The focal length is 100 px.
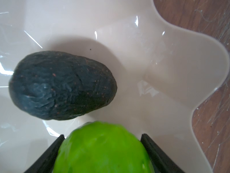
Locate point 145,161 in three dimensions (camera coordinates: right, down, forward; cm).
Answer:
(2.2, 5.1, 7.4)

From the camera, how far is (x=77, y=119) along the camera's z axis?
0.121 meters

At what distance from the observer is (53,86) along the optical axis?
2.73 inches

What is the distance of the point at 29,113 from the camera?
0.230ft

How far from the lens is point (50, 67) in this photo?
0.236ft

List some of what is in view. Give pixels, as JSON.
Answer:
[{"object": "avocado", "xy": [63, 85]}, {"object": "ball", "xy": [101, 149]}]

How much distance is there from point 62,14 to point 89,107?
0.085 metres

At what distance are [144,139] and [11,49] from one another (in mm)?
147

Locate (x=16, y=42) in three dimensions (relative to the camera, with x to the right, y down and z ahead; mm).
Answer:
(-94, -39, 80)

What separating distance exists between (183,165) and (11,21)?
0.939ft

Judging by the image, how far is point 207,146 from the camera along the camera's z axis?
177 millimetres

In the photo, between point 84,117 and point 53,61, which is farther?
point 84,117

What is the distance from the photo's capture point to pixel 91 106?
9.6 centimetres

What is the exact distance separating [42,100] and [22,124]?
0.071 metres

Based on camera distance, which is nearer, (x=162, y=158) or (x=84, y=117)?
(x=162, y=158)

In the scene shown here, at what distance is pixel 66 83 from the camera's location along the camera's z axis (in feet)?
0.249

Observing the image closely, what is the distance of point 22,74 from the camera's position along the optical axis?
65mm

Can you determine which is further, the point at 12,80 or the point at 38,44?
the point at 38,44
